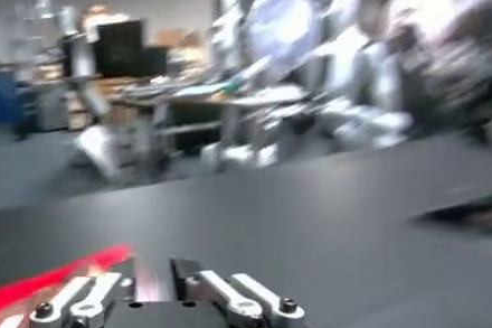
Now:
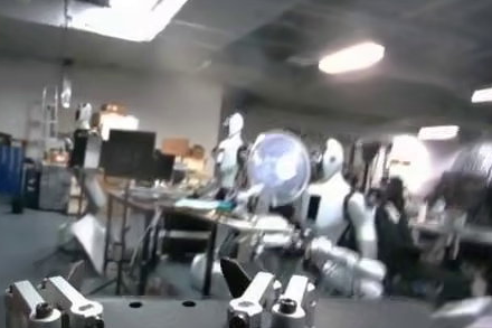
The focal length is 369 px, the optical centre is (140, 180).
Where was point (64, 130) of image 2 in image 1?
[50, 43]
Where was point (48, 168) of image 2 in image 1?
[42, 88]
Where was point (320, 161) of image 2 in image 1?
[327, 17]
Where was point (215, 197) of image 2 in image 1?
[217, 80]
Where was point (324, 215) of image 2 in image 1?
[339, 74]
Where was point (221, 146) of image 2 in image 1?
[217, 23]
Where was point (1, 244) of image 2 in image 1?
[15, 171]
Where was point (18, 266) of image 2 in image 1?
[34, 188]
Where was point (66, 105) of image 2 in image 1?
[47, 16]
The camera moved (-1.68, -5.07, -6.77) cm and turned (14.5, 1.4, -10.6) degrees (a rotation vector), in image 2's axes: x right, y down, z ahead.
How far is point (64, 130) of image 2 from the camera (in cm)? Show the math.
Match in image 1: (50, 43)
Lens distortion: small
Without the rotation = (50, 43) rotated by (-14.5, -1.4, 10.6) degrees = (63, 127)
Parallax in y = 127 - 130 = -3 px, too small to triangulate
Depth by eye ≈ 771.6 cm
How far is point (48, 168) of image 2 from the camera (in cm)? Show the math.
Match in image 1: (42, 88)
Lens distortion: small
Without the rotation = (42, 88) rotated by (-14.5, -1.4, 10.6) degrees = (46, 166)
Parallax in x = 46 - 48 = -2 px, too small to triangulate
Depth by eye ≈ 619.0 cm
